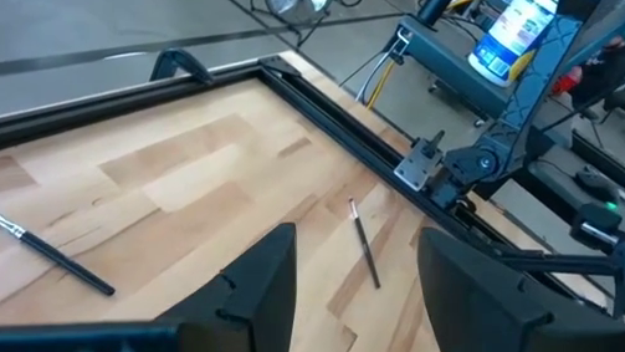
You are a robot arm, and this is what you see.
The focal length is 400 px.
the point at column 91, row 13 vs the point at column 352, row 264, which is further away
point at column 91, row 13
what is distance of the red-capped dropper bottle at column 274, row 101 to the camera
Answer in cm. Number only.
No red-capped dropper bottle visible.
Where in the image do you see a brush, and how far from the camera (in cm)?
column 40, row 241, 32.3 cm
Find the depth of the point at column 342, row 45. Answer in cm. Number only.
342.7
